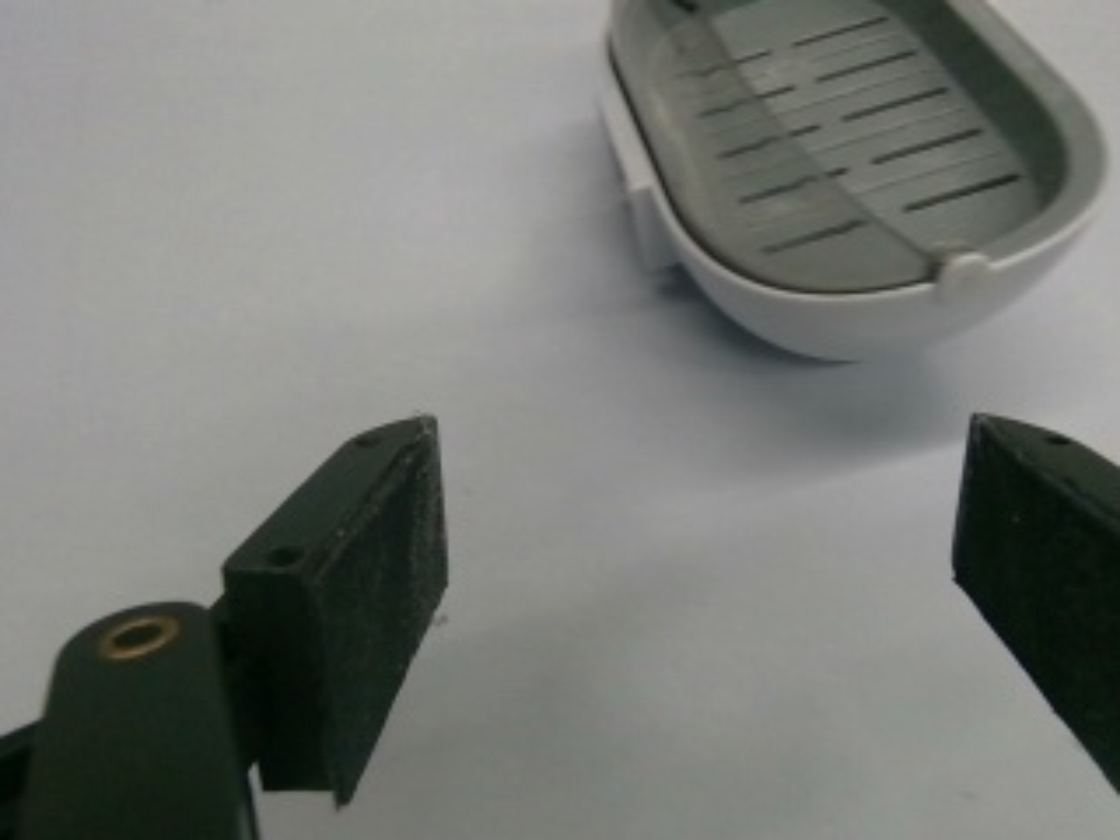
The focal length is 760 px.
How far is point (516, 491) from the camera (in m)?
0.15
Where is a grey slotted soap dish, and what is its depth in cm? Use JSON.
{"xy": [855, 145], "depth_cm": 17.6}
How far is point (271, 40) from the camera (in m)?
0.24
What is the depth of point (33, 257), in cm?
17.3
